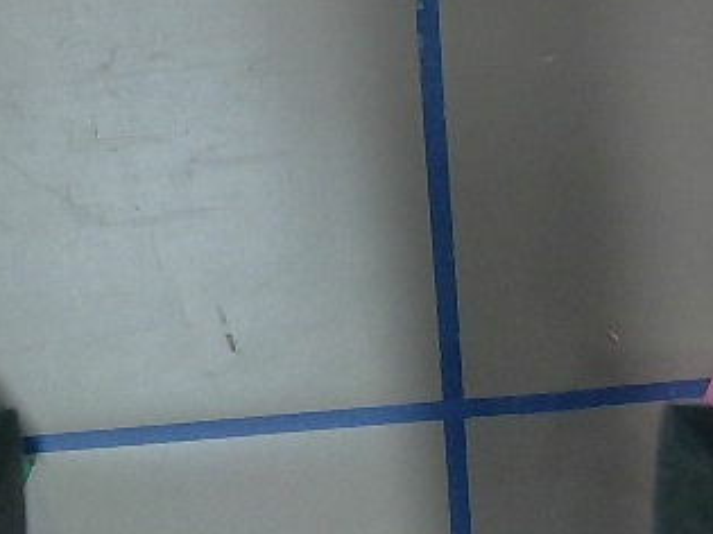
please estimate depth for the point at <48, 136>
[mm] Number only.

462

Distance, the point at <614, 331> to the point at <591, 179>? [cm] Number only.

7.5

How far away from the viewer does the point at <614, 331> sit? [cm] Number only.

50.9

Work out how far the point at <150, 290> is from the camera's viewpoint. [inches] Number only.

19.3

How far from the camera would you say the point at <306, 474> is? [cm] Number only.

52.9

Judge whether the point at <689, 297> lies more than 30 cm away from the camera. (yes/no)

yes

